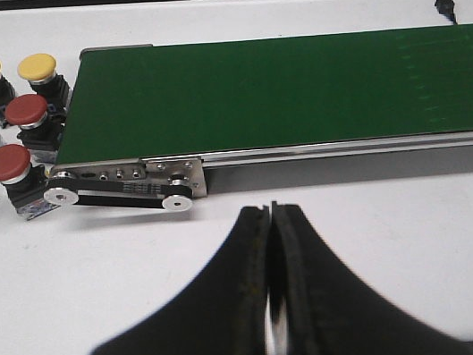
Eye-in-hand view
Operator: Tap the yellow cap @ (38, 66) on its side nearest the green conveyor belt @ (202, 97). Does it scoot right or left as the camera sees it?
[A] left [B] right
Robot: A
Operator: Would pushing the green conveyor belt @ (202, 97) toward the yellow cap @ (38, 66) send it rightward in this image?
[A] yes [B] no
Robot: B
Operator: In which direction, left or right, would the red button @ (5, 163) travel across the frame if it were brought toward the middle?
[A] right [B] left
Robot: A
